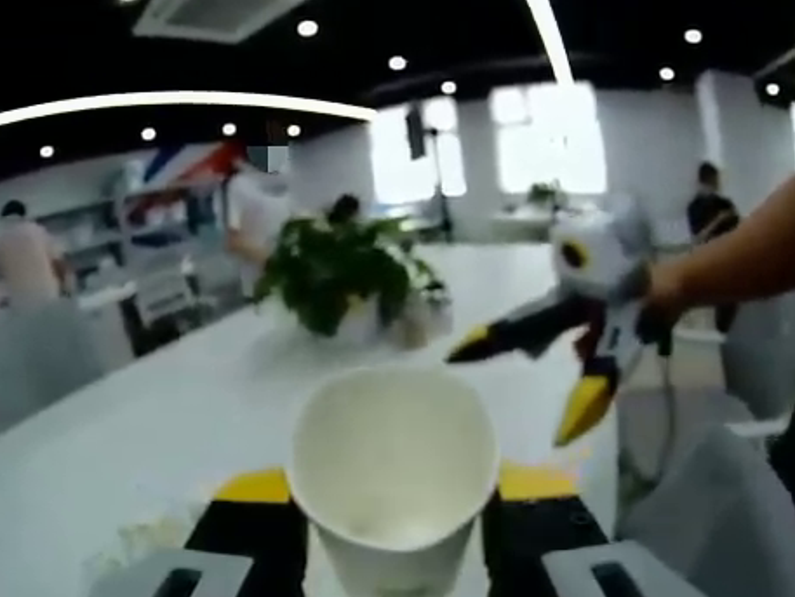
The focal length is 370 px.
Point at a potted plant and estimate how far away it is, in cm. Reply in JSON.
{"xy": [329, 272], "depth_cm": 69.0}
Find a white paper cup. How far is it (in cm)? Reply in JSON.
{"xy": [394, 465], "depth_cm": 11.8}
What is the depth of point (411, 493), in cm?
11.8
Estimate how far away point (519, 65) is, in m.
3.716
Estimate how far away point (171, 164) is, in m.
4.726
